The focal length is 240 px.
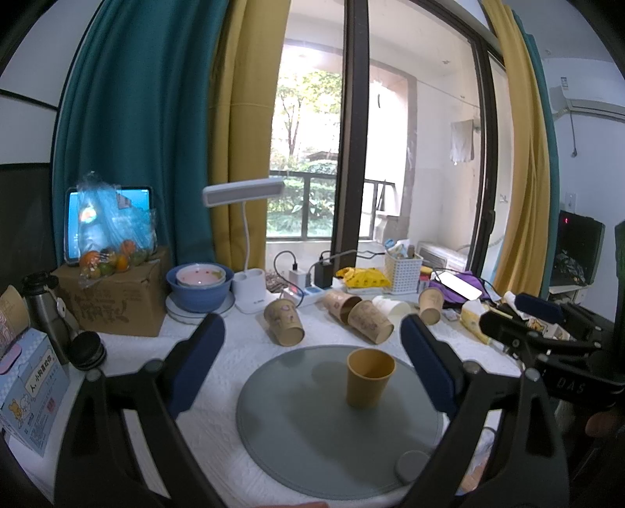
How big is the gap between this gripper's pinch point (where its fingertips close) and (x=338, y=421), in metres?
0.252

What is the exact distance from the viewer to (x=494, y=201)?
3.212 ft

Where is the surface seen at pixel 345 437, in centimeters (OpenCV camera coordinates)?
(4.6, 24.6, 24.8)

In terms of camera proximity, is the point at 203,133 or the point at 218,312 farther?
the point at 218,312

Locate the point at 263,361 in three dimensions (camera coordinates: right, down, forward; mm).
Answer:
(-86, 195, 395)

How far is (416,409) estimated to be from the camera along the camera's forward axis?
0.288m

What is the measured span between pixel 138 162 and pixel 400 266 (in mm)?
773

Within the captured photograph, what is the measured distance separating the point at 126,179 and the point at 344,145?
0.641m

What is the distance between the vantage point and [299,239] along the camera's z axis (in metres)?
2.224

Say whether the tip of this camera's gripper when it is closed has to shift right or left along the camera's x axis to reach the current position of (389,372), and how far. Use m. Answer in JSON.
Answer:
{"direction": "right", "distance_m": 0.111}

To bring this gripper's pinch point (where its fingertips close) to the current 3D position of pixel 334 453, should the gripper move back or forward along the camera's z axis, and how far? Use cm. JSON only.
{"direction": "forward", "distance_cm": 9.2}

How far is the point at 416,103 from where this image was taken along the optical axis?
1.917 metres

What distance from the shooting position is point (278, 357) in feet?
1.351

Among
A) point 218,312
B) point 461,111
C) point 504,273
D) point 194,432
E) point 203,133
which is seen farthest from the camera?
point 461,111

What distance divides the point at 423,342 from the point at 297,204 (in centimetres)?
214.7

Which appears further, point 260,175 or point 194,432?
point 260,175

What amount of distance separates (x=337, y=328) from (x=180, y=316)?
1.158 ft

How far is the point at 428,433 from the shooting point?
0.240m

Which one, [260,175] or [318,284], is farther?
[318,284]

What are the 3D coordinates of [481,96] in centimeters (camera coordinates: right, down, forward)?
(93.2, -85.3, 83.8)

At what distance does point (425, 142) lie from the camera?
2076mm

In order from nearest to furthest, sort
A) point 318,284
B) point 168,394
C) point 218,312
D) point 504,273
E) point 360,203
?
point 168,394
point 218,312
point 318,284
point 360,203
point 504,273

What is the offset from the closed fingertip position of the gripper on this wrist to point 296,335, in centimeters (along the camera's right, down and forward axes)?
(-2.8, 12.5, 31.5)

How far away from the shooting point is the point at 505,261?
3.008 feet

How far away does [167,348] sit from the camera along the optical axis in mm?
376

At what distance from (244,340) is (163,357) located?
0.170 m

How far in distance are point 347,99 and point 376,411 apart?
0.816 meters
